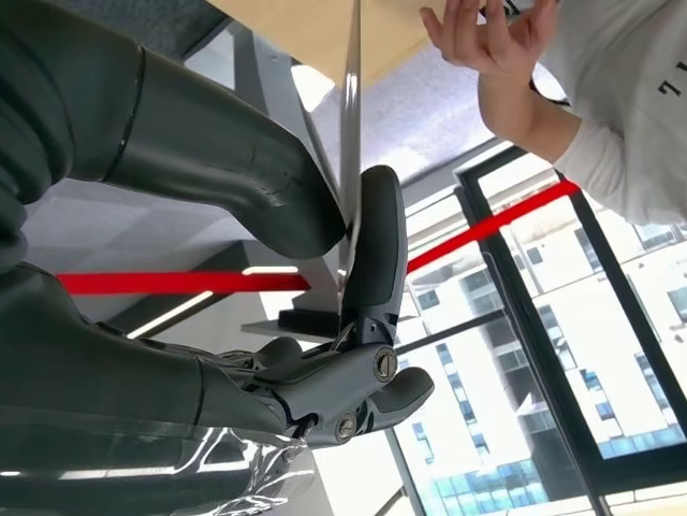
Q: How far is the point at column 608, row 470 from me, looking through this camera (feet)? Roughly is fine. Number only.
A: 10
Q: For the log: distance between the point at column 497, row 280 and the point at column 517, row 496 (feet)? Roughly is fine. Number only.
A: 5
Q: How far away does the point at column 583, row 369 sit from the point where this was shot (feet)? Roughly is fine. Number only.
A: 11
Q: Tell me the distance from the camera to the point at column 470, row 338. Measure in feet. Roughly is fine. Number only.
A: 12
